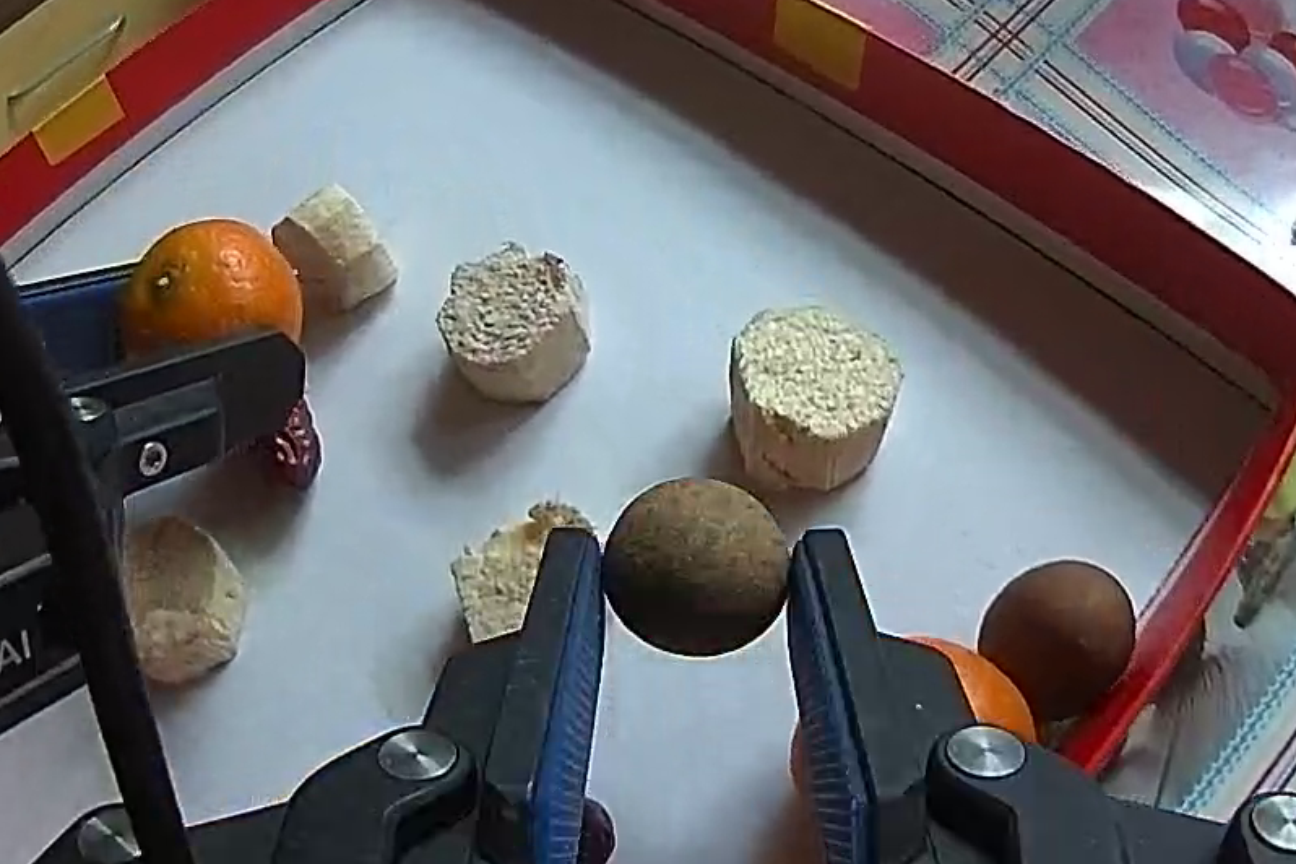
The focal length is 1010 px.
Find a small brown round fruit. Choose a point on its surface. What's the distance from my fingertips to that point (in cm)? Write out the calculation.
Where the fingertips would meet: at (686, 587), depth ≈ 12.9 cm
Small brown round fruit: at (691, 552), depth ≈ 11.4 cm
Ahead = object depth - fingertip depth = 11.4 - 12.9 = -1.5 cm
Right of the fingertips ≈ 0.0 cm
Down from the fingertips ≈ -0.8 cm
Total distance = √(ahead² + right² + down²) = √((-1.5)² + 0.0² + (-0.8)²) = 1.7 cm
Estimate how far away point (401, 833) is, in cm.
7.0
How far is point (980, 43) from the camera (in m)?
0.234
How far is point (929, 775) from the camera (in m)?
0.076
